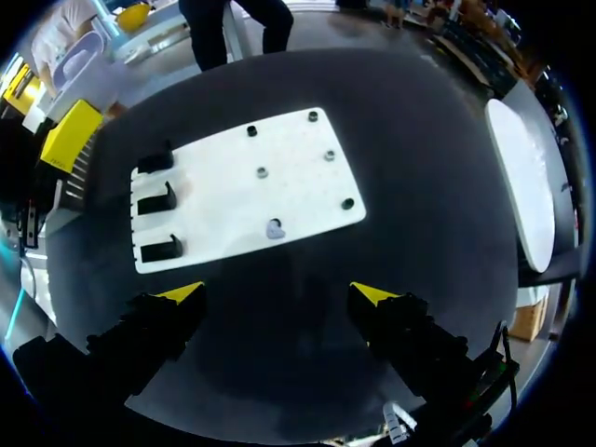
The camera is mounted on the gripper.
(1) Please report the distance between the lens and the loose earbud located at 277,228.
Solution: 202mm
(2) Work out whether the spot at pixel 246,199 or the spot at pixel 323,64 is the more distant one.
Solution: the spot at pixel 323,64
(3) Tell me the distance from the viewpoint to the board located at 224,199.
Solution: 214mm
